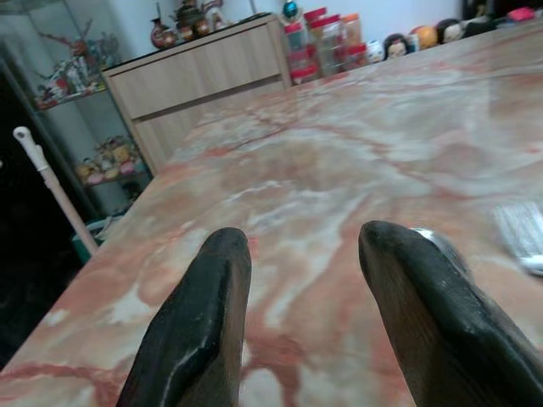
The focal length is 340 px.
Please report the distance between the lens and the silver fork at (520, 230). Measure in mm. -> 212 mm
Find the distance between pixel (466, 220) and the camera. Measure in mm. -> 236 mm
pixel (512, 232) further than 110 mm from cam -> yep
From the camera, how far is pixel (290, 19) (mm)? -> 1374 mm
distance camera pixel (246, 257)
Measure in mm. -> 99 mm
